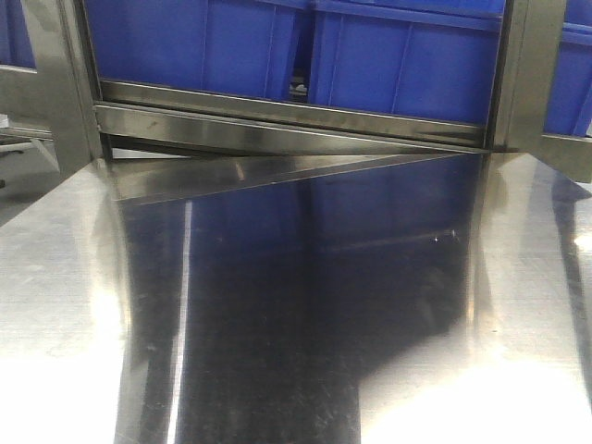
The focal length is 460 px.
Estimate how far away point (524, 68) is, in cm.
61.1
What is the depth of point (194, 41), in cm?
70.2
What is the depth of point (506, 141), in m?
0.654
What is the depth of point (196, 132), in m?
0.651
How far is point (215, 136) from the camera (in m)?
0.658
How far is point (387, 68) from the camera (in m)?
0.696
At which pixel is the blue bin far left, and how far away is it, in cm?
(16, 44), 69.7 cm
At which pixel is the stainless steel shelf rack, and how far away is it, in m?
(60, 122), 0.638 m
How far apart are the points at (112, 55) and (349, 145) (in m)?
0.395
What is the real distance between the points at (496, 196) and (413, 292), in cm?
42.8
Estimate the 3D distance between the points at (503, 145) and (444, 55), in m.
0.164
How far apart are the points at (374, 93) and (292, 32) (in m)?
0.159
